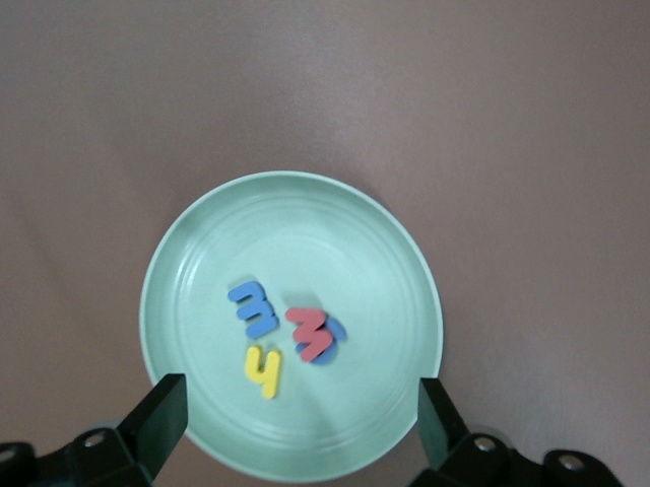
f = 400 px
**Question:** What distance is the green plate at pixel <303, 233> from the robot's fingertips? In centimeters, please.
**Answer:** Looks like 12.7 cm.

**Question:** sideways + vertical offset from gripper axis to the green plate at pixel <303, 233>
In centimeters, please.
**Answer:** It's 0.7 cm left and 6.2 cm up in the gripper's frame.

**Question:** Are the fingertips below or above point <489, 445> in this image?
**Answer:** In the image, the fingertips are above point <489, 445>.

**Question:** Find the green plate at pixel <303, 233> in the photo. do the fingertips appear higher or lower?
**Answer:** In the photo, the fingertips appear lower than the green plate at pixel <303, 233>.

